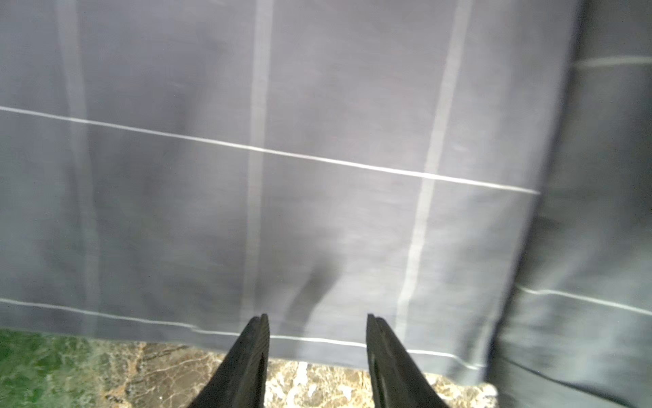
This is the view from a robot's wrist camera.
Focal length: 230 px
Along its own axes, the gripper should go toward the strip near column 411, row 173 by 2 inches to the right and 2 inches up.
